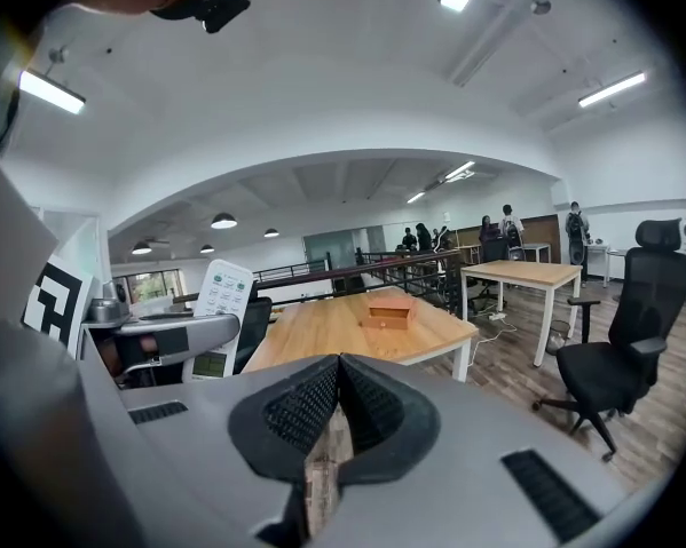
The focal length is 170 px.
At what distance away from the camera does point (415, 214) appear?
7.232 metres

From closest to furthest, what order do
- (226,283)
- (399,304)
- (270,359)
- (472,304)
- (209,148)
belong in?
(226,283), (270,359), (399,304), (209,148), (472,304)

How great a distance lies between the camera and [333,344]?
31.04 inches

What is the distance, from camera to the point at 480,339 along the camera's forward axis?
5.536ft

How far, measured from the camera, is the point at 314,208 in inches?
270.31

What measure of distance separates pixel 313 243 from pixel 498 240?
6.498m

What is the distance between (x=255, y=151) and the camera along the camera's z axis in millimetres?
1453

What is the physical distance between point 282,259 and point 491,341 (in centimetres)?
706.8

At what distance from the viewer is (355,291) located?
1.789 m

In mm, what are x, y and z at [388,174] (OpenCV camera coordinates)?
(1487, -3193, 5009)

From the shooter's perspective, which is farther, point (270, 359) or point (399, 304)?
point (399, 304)

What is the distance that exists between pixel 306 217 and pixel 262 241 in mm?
2104

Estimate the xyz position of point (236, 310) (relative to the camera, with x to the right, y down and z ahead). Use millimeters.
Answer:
(-109, 38, 160)

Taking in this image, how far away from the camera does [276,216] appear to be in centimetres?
672.4

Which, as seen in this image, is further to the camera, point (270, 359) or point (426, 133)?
point (426, 133)

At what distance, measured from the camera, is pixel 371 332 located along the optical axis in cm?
85.6

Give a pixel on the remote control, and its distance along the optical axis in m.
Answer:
[221, 299], 0.152 m

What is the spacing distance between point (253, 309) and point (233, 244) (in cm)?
692.1
